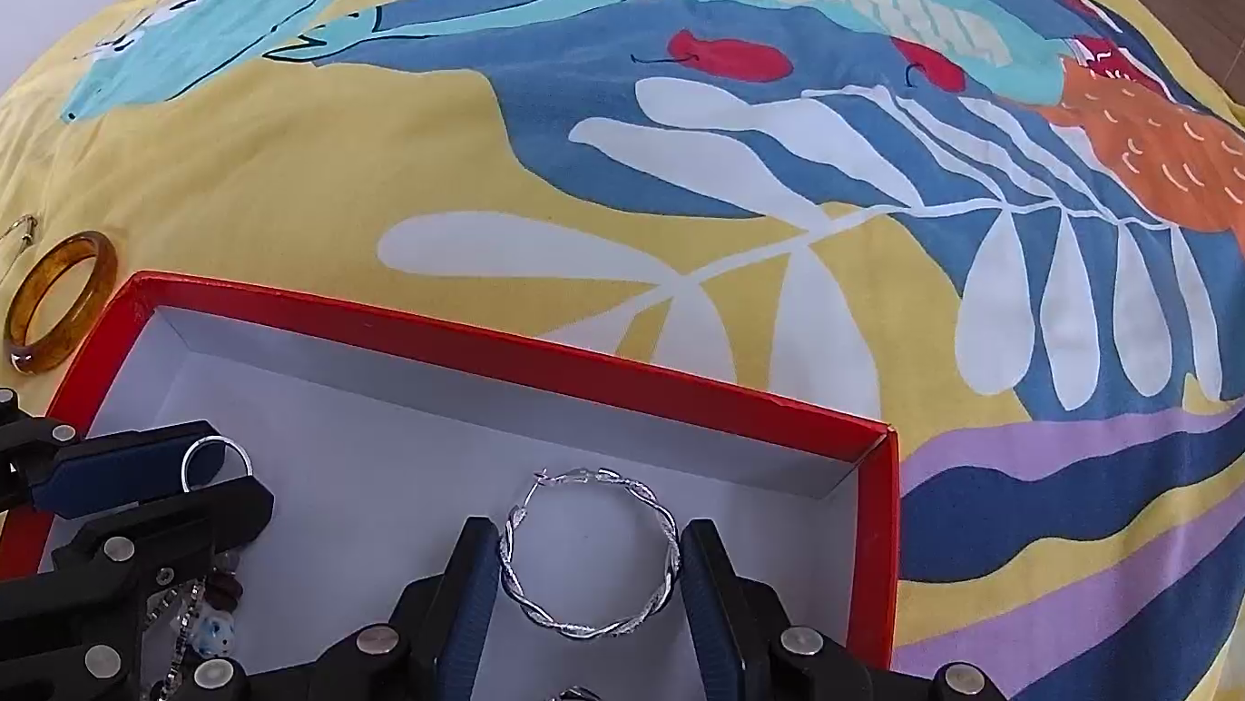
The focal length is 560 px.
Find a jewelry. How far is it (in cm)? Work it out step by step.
Position in the image: (640, 492)
Edge pixels: (582, 467), (595, 638)
Apparent span = √((595 - 582)² + (638 - 467)²) = 171 px
Real span ≈ 3.8 cm
Depth = focal length · real span / apparent span = 560 · 3.8 / 171 = 12.4 cm
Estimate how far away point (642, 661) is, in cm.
10.9
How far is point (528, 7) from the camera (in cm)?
26.2
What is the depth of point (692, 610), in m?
0.101
